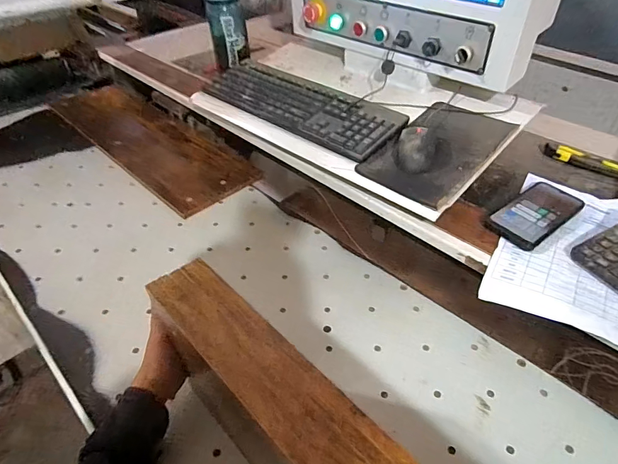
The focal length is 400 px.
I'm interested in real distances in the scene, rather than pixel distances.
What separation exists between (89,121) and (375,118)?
2.761 feet

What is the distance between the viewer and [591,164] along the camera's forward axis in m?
0.690

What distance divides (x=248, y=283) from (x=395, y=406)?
302 millimetres

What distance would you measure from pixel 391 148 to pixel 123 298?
50.1 centimetres

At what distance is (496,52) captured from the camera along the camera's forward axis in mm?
645

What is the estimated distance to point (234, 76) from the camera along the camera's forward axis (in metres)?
0.878

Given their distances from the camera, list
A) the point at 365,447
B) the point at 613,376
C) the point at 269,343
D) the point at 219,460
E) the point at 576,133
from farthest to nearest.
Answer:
the point at 613,376 > the point at 576,133 > the point at 219,460 > the point at 269,343 > the point at 365,447

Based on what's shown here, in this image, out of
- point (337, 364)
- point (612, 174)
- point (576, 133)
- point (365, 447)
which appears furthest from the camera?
point (576, 133)

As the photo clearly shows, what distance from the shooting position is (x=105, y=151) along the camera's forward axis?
3.332ft

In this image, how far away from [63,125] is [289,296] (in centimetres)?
86.6

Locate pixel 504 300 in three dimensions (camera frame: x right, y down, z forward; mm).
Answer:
(245, 86, 504)

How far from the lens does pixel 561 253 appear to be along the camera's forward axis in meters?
0.545

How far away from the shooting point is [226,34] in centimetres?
91.3

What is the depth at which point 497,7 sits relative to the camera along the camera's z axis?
1.995 feet

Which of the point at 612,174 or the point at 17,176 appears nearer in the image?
the point at 612,174

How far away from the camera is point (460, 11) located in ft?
2.139

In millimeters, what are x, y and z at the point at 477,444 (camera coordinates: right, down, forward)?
(203, 256, 479)

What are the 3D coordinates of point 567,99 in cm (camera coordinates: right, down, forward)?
(71.6, -36.6, 112.9)

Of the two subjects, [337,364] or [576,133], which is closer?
[337,364]

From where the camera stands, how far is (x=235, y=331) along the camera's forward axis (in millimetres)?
352

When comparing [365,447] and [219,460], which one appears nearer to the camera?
[365,447]

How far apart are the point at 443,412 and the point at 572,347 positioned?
47.63 inches

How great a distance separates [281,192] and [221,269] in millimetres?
1486
